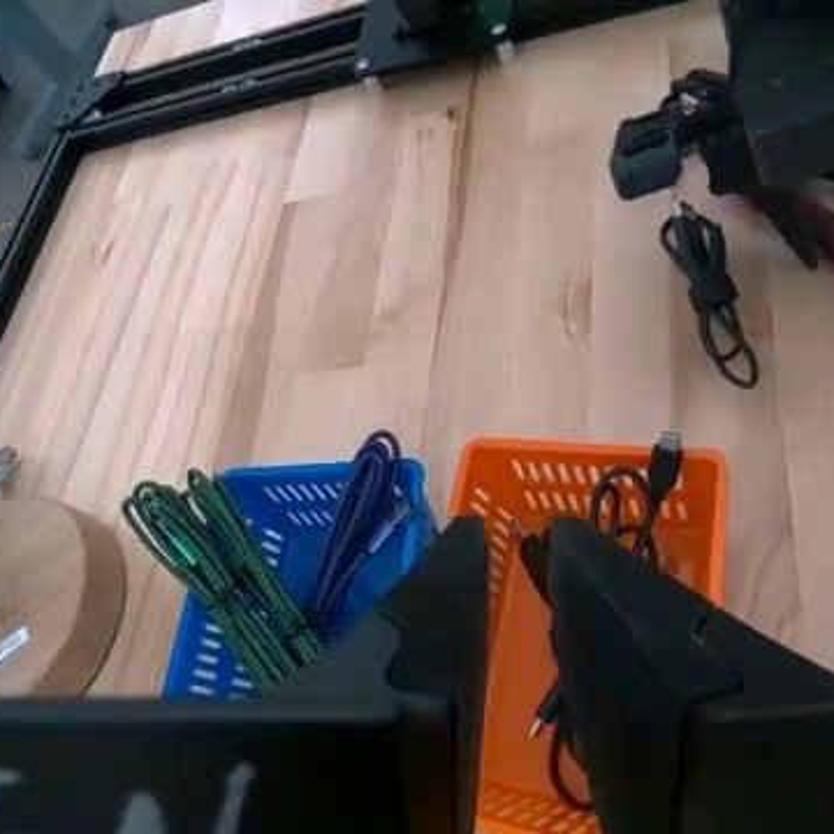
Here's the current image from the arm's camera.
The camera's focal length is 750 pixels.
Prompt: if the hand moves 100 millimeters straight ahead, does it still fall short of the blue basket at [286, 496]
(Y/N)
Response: Y

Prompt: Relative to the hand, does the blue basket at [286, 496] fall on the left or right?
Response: left

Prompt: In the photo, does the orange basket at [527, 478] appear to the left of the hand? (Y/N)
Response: N

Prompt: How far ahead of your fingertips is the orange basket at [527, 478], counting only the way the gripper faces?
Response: ~8.6 inches

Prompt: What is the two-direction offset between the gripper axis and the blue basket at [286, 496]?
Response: left 3.8 inches, down 4.3 inches

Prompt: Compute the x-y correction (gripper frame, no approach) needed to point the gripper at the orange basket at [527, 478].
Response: right 0.9 inches, down 3.4 inches

